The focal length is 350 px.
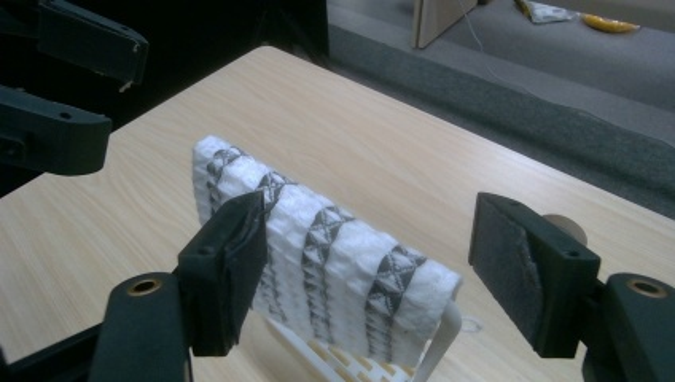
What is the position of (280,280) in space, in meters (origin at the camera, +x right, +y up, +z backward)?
(-0.029, -0.047, -0.179)

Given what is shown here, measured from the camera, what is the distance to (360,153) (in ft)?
1.43

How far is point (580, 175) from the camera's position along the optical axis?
115.6 cm

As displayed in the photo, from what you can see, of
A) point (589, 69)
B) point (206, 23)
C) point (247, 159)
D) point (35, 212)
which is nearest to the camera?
point (247, 159)

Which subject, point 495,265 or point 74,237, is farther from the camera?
point 74,237

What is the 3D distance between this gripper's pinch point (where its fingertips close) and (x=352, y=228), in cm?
2.7

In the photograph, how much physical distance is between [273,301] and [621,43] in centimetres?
207.6

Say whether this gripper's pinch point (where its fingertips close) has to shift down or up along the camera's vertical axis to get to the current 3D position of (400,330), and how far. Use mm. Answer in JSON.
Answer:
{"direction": "down", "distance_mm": 45}

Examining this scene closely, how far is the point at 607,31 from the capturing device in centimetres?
164.7

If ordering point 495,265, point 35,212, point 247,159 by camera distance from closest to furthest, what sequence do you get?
point 495,265 < point 247,159 < point 35,212

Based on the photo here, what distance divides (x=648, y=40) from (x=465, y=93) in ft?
3.10

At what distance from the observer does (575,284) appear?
0.218 ft

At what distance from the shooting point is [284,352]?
29.6cm

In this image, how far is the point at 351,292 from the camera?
0.450ft

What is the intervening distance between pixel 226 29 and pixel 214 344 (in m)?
1.43

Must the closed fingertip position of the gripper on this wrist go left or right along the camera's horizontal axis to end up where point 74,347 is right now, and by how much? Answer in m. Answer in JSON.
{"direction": "left", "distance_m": 0.053}

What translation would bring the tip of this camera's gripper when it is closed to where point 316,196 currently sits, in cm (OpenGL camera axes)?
(-1.8, 0.4, -3.9)

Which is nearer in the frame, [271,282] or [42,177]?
[271,282]

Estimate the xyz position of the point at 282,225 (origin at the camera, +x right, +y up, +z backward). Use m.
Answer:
(-0.024, -0.015, -0.151)

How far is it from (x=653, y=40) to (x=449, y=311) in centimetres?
215.4

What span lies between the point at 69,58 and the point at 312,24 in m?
1.35

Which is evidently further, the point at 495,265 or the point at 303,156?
the point at 303,156

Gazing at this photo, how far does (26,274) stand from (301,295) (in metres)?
0.37

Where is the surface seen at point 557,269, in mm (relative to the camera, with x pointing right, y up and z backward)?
(43, -15, -67)

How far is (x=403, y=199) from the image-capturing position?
0.39 m

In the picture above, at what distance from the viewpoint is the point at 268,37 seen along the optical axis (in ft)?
4.96

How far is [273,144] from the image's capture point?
18.05 inches
